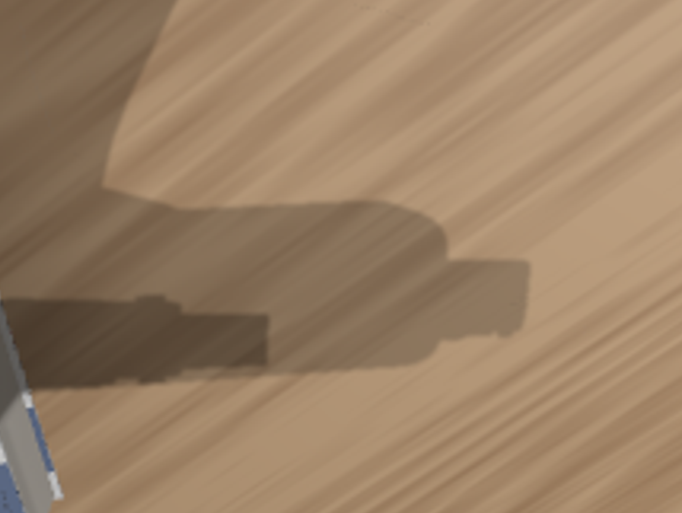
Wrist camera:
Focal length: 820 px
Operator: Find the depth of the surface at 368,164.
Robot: It's 0.217 metres away.
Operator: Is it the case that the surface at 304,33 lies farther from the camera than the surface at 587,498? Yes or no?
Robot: no
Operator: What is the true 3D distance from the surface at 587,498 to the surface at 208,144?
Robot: Estimated: 0.170 metres.
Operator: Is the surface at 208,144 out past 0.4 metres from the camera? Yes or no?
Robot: no
